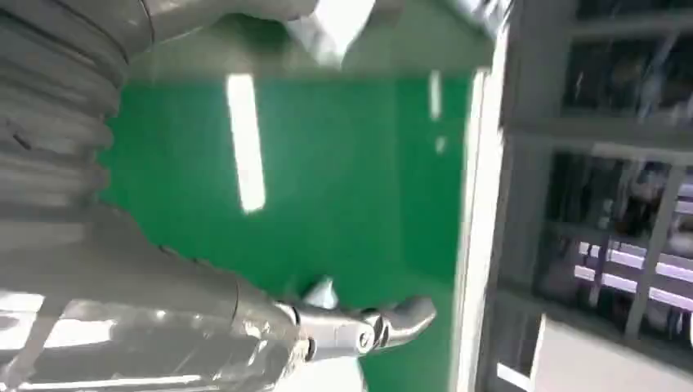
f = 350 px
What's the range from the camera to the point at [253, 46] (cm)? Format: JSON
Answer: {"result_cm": 34.8}
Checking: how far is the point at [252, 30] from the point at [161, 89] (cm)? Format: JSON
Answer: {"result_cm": 10.3}
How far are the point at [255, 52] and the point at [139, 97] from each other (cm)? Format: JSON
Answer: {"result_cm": 11.6}
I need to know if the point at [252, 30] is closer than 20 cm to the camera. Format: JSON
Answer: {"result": false}
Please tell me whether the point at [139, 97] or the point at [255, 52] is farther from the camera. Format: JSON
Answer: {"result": "point at [255, 52]"}
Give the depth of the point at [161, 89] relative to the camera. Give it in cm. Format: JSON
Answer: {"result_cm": 31.3}
